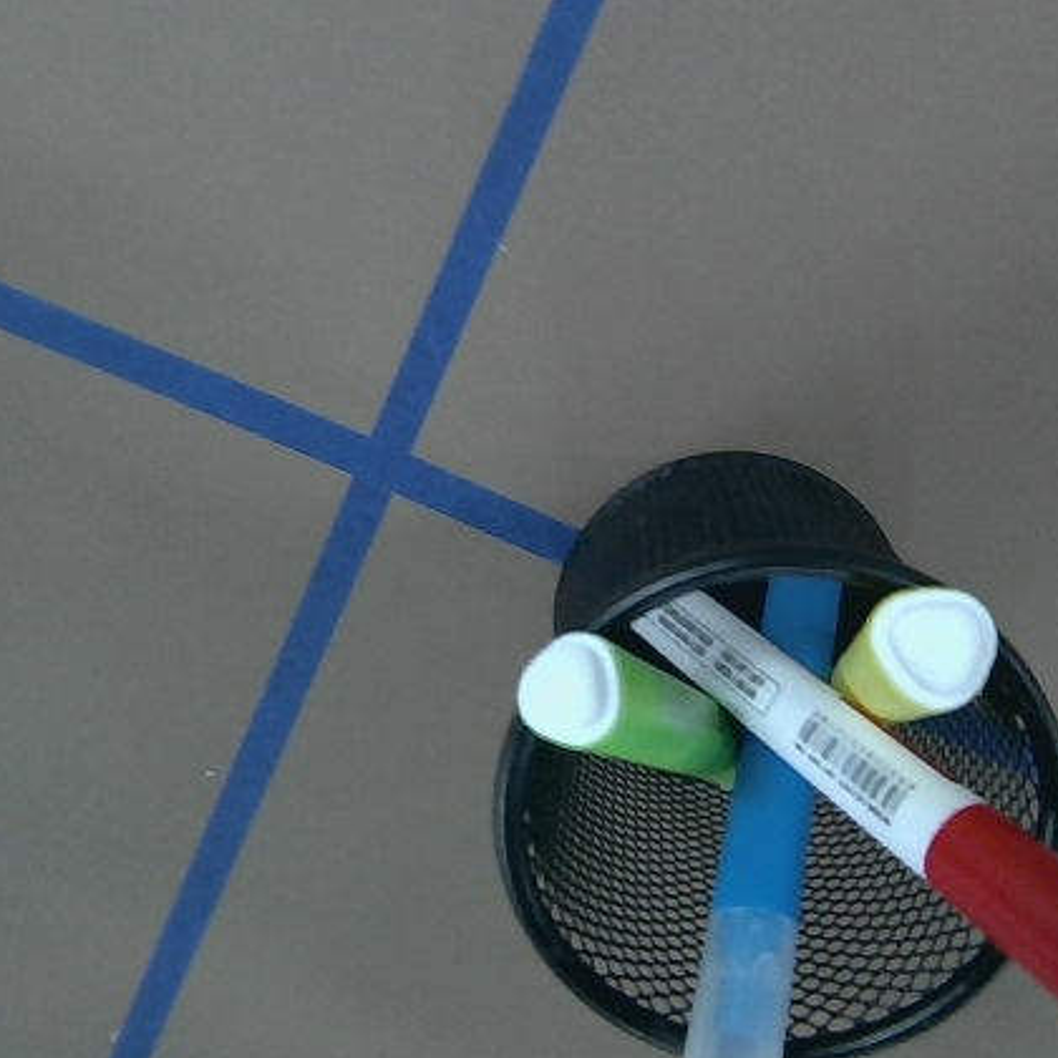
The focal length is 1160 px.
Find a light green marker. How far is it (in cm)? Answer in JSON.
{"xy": [595, 701], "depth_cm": 16.3}
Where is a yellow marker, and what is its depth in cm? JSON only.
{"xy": [920, 658], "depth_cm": 15.8}
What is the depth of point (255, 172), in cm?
24.8
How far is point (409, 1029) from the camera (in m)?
0.29
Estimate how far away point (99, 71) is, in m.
0.24
